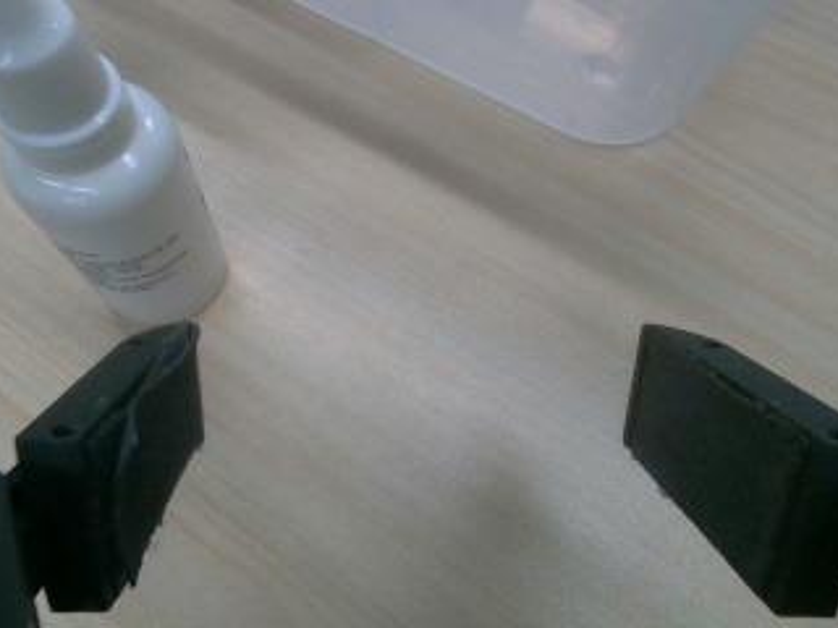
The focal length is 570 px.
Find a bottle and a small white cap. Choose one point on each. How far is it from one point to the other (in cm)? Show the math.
Bottle: pixel (92, 155), depth: about 8.8 cm
Small white cap: pixel (51, 85), depth: about 7.7 cm
Offset across the image: about 0.7 cm
Depth offset = 8.8 - 7.7 = 1.1 cm
Total distance = sqrt(offset across the image^2 + depth offset^2) = sqrt(0.7^2 + 1.1^2) = 1.3 cm
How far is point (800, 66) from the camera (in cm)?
18.2
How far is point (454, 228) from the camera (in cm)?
15.4
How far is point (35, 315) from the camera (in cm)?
14.0
